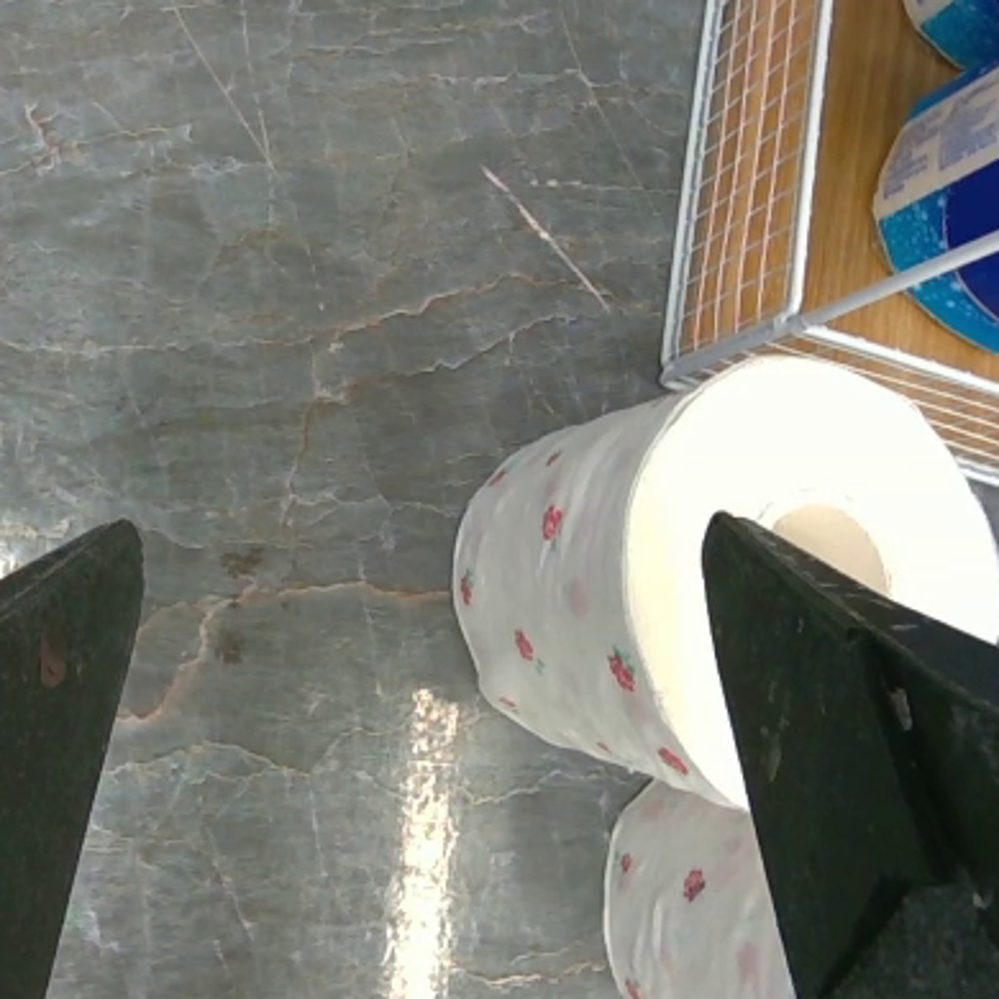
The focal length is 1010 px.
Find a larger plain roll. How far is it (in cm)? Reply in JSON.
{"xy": [580, 600], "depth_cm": 24.1}
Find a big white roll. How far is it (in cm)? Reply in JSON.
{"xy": [692, 941], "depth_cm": 27.7}
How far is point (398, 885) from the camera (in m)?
0.310
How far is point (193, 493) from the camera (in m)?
0.310
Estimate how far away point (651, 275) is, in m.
0.371
